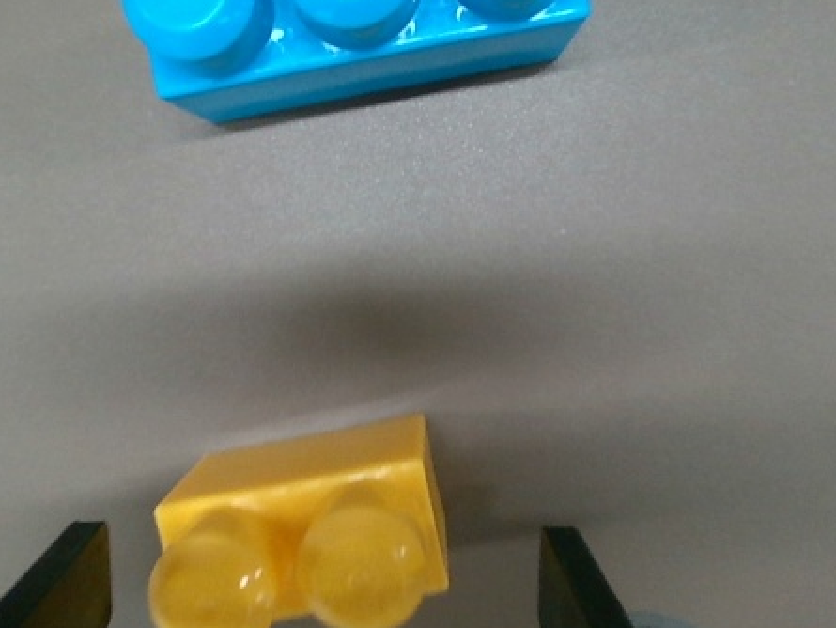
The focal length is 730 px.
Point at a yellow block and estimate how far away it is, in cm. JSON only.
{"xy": [320, 525], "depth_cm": 14.6}
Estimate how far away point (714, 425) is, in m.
0.19
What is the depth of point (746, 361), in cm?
18.7
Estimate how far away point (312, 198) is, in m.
0.19
